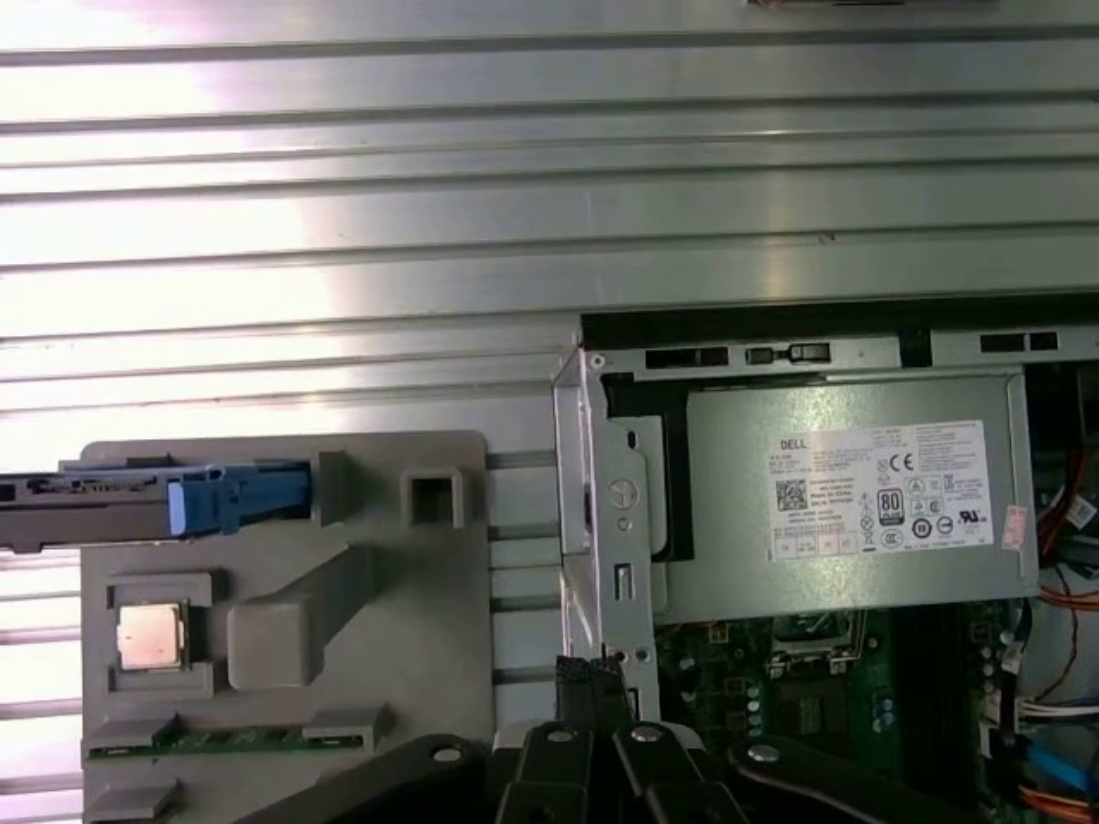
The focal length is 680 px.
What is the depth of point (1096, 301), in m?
0.22
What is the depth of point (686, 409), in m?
0.22
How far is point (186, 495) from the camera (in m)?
0.21
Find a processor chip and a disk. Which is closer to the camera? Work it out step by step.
Processor chip: pixel (148, 639), depth ≈ 34.5 cm
Disk: pixel (155, 508), depth ≈ 21.7 cm
Compare the depths: 21.7 < 34.5
Closer to the camera: disk
